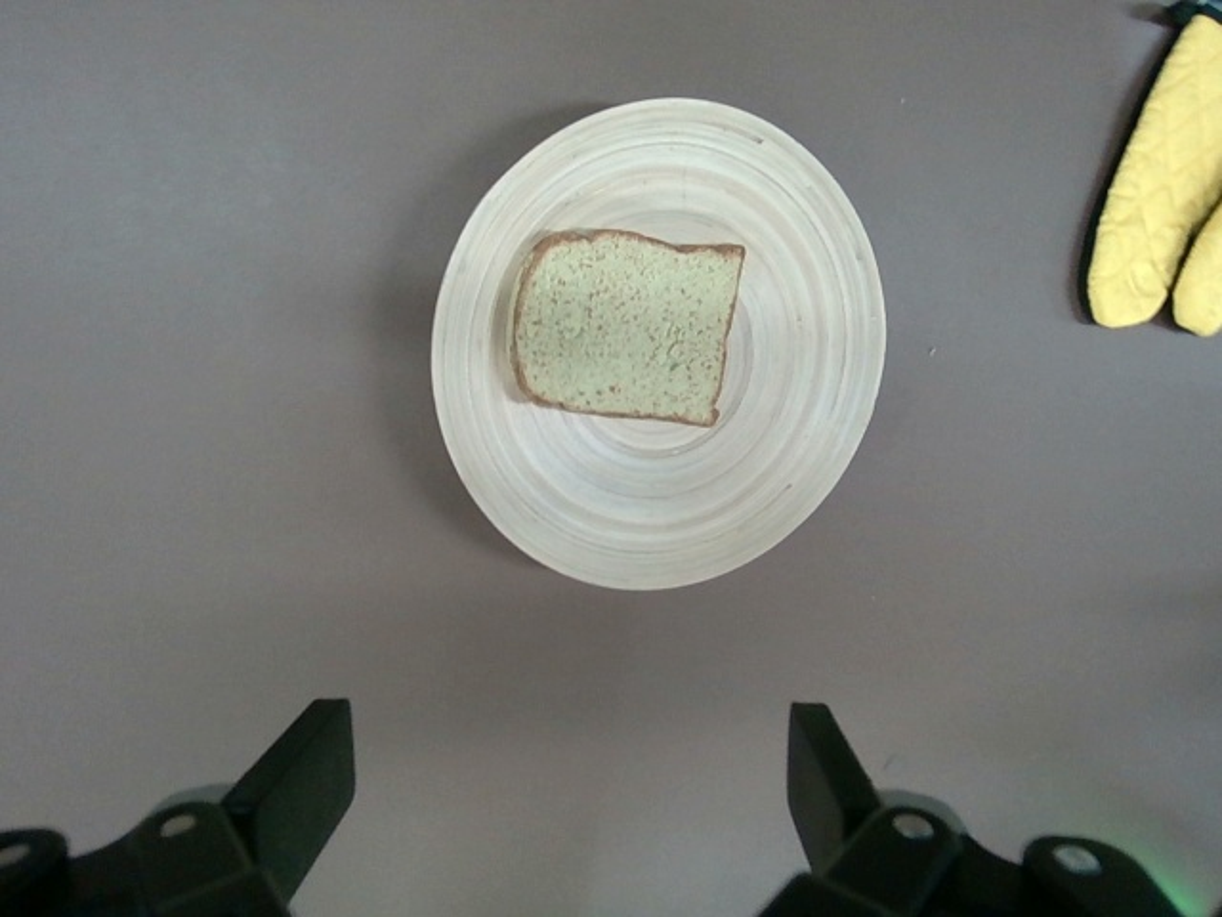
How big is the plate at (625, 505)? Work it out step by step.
Real size ≈ 29.4 cm
Edge pixels: (487, 513), (827, 173)
Size in the image = √((827 − 487)² + (513 − 173)²) = 481 px
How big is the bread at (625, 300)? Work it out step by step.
Real size ≈ 10.8 cm
Edge pixels: (612, 414), (634, 234)
Size in the image = √((634 − 612)² + (414 − 234)²) = 181 px
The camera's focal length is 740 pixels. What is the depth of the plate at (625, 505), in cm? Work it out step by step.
Depth = focal length × real size / size in the image = 740 × 29.4 / 481 = 45.2 cm
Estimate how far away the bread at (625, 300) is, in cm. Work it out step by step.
Depth = focal length × real size / size in the image = 740 × 10.8 / 181 = 44.2 cm
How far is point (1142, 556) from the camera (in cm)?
72.0
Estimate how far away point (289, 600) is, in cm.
46.0
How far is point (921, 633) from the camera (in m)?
0.647
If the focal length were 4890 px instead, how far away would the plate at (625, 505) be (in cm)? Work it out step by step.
Depth = focal length × real size / size in the image = 4890 × 29.4 / 481 = 298.9 cm
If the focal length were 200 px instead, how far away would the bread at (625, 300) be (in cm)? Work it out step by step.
Depth = focal length × real size / size in the image = 200 × 10.8 / 181 = 11.9 cm
